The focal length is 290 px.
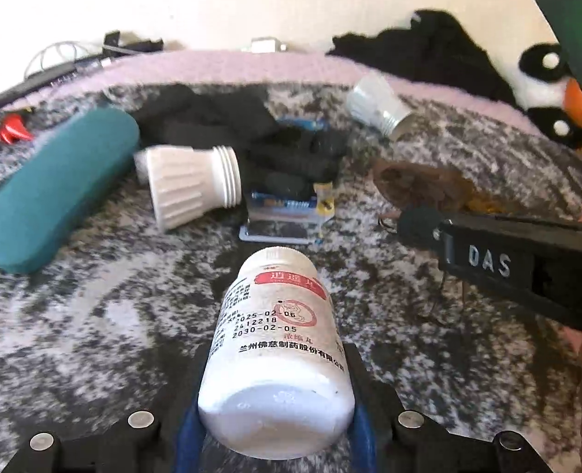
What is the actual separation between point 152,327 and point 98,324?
0.127 ft

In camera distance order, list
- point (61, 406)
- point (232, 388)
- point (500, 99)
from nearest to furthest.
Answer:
point (232, 388) < point (61, 406) < point (500, 99)

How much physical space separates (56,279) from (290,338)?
0.197 meters

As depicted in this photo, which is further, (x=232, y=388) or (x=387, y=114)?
(x=387, y=114)

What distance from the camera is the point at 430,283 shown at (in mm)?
211

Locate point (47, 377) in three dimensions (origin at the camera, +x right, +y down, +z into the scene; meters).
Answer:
(-0.154, 0.087, 0.130)

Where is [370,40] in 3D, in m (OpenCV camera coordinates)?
(0.125, -0.305, 0.386)

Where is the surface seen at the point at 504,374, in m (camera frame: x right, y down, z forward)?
(0.169, 0.102, 0.174)

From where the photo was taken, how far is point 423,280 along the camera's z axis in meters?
0.213

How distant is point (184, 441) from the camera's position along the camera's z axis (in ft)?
0.198

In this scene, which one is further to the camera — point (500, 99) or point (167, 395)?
point (500, 99)

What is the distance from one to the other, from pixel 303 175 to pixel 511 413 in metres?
0.246

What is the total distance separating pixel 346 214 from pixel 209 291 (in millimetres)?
119

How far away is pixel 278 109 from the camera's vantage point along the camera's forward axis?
30.4 cm

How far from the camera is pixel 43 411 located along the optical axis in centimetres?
11.5

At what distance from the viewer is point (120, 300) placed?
0.176 metres

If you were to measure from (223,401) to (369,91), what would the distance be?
29.4 centimetres

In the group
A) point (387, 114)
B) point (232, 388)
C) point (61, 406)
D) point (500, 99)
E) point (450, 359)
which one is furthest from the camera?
point (500, 99)

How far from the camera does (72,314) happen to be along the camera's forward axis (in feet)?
0.529

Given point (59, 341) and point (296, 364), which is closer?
point (296, 364)

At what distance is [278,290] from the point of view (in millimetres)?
103

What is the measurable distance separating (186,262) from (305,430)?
15.6cm

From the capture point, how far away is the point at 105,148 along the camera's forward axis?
204 mm
